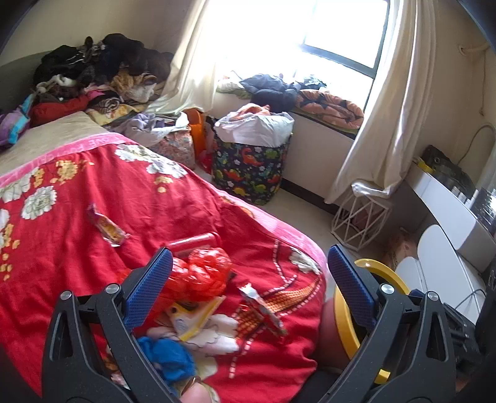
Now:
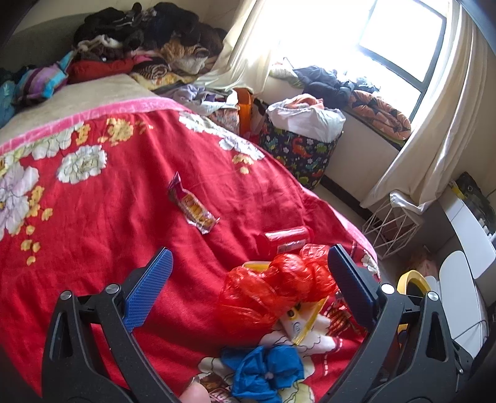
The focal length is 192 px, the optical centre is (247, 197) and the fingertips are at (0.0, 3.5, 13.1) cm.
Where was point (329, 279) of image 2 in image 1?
[207, 279]
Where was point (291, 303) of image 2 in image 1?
[168, 300]
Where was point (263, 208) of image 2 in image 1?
[175, 221]
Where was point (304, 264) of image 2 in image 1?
[185, 266]
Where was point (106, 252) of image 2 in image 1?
[51, 266]
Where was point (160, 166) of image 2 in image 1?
[91, 197]
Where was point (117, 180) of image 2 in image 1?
[62, 213]
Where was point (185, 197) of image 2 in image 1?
[100, 219]
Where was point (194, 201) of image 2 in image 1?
[108, 221]
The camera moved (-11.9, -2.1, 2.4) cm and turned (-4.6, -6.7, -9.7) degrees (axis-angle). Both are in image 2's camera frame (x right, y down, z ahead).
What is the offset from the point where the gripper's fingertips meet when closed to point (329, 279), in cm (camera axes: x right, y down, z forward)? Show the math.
Same point in image 1: (207, 279)
Lens distortion: too large to triangulate
Depth ~ 17.4 cm
Right of the camera ~ 8.6 cm
Down from the camera ~ 8.6 cm
From the fingertips = (right, down, depth) - fingertips = (8.6, 8.6, 17.4) - (0.0, 3.5, 13.1) = (8.6, 5.1, 4.3) cm
If I closed now, would that point be between the fingertips? no
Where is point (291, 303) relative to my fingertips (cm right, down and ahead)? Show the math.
Same point in image 1: (168, 300)
Lens distortion: too large to triangulate
Depth ~ 15.7 cm
Right of the camera ~ 4.1 cm
Down from the camera ~ 10.0 cm
From the fingertips = (right, down, depth) - fingertips = (4.1, 10.0, 15.7) - (0.0, 3.5, 13.1) = (4.1, 6.5, 2.6) cm
If I closed now, would that point be between the fingertips? no
